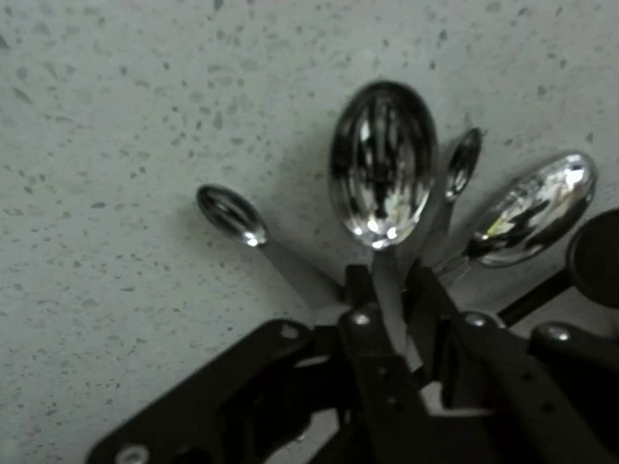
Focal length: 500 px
- width of the medium spoon at column 534, row 209 in scene (millimetres): 23
- 3D distance between the large spoon at column 383, row 162 and the small spoon at column 231, row 214 (millimetres): 46
